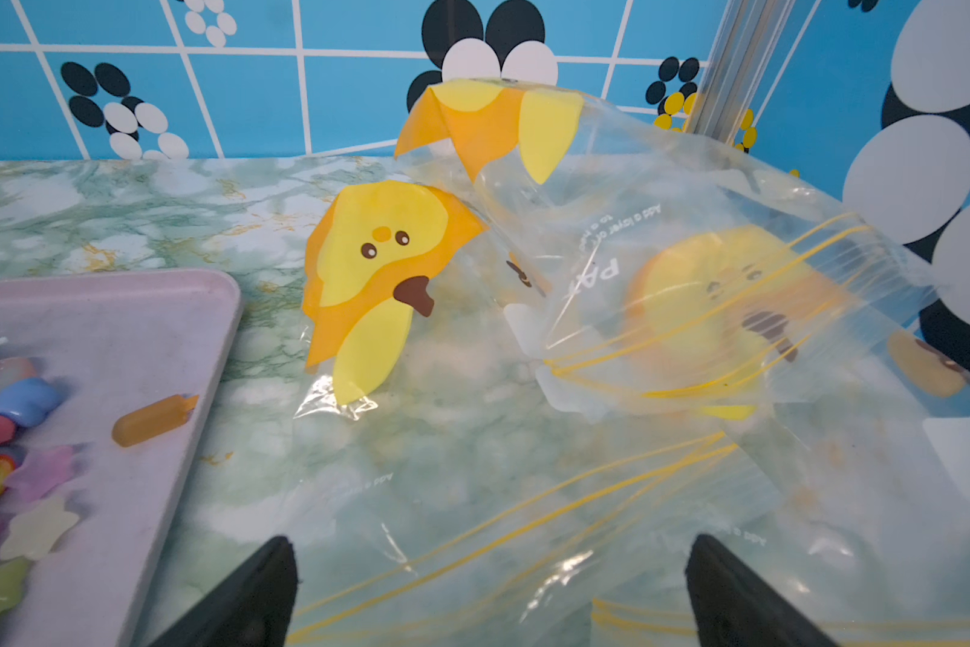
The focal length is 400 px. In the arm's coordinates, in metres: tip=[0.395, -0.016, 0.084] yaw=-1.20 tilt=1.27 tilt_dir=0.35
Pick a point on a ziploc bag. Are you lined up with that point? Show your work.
Ziploc bag: pixel (487, 510)
Where the gripper would land, going straight down: (470, 633)
Gap right in the picture ≈ 0.006 m
Gap up in the picture ≈ 0.041 m
Picture right, in the arm's axes = (cos(yaw), sin(yaw)) = (cos(-1.20), sin(-1.20)) = (0.362, -0.932)
Picture up, in the arm's axes = (-sin(yaw), cos(yaw)) = (0.932, 0.362)
Move = gap right × picture right + gap up × picture up = 0.006 × (0.362, -0.932) + 0.041 × (0.932, 0.362) = (0.040, 0.009) m
Goal = tip + move = (0.395, -0.016) + (0.040, 0.009) = (0.435, -0.007) m
Distance to move = √(0.040² + 0.009²) = 0.041 m
Lined up (within 0.02 m)? 0.041 ≥ 0.02, so no
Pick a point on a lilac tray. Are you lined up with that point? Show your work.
Lilac tray: pixel (125, 336)
Where the gripper would land, going straight down: (470, 633)
Gap right in the picture ≈ -0.187 m
Gap up in the picture ≈ 0.117 m
Picture right, in the arm's axes = (cos(yaw), sin(yaw)) = (cos(-1.20), sin(-1.20)) = (0.362, -0.932)
Picture up, in the arm's axes = (-sin(yaw), cos(yaw)) = (0.932, 0.362)
Move = gap right × picture right + gap up × picture up = -0.187 × (0.362, -0.932) + 0.117 × (0.932, 0.362) = (0.041, 0.217) m
Goal = tip + move = (0.395, -0.016) + (0.041, 0.217) = (0.436, 0.201) m
Distance to move = √(0.041² + 0.217²) = 0.221 m
Lined up (within 0.02 m)? 0.221 ≥ 0.02, so no
